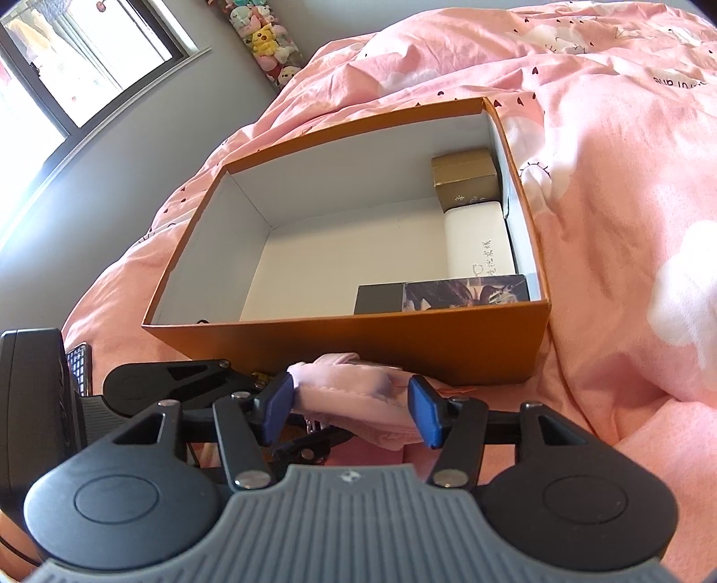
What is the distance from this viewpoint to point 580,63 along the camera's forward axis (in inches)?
11.62

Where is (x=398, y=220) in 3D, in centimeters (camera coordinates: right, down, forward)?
(4.9, -8.8, 34.9)

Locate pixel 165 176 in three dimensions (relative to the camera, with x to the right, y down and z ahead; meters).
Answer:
(-0.869, -0.591, 1.315)

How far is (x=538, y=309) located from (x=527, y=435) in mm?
86

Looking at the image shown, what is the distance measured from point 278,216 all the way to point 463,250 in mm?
245

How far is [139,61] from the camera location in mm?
1205

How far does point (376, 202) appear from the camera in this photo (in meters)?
0.369

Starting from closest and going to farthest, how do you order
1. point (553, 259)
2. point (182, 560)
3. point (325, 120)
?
point (182, 560) < point (553, 259) < point (325, 120)

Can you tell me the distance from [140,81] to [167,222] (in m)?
1.376

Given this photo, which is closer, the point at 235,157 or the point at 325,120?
the point at 325,120

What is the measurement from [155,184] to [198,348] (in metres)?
1.415

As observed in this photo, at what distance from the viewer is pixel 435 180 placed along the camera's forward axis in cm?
28.0

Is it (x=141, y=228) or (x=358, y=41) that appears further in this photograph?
(x=141, y=228)

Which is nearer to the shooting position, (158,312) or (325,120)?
(158,312)

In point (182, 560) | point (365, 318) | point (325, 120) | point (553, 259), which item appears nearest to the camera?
point (182, 560)

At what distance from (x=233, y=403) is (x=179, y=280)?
23.8 cm

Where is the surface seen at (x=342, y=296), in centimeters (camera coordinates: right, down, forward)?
(-1.0, -0.7, 32.5)

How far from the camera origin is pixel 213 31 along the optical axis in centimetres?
135.4

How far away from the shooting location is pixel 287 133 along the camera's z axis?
0.602m

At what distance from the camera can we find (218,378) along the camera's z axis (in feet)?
0.626

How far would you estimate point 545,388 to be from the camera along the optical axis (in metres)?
0.192

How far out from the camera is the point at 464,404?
93mm

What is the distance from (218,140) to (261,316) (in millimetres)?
1592
